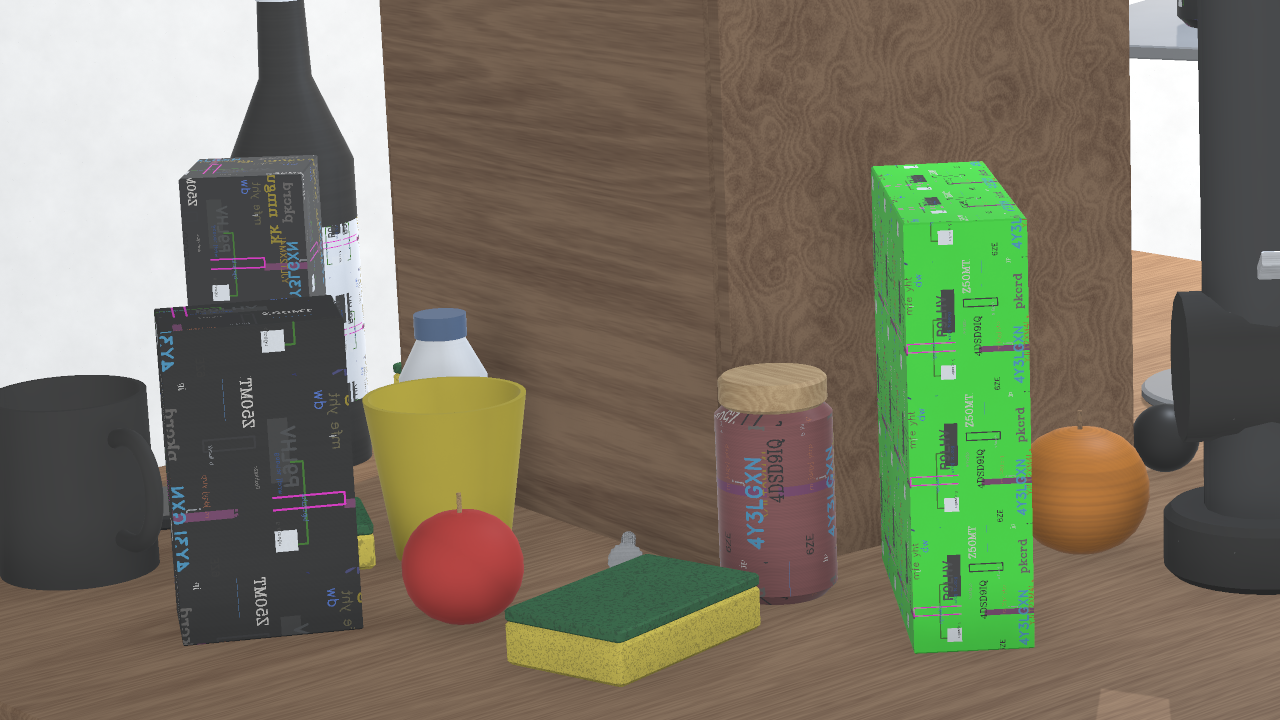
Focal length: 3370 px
[request] Tell me how far into the scene the jar at (777, 479) sits, measured from the camera.
[reply] approximately 172 cm
[request] is the camera less than 360 cm away from the box at (954, 405)
Answer yes or no.
[reply] yes
[request] How far into the scene is the ball at (1161, 440), counting from the camera?
[reply] approximately 194 cm
[request] Pixel (295, 16) closer than pixel (1020, 227)? Answer yes or no.
[reply] no
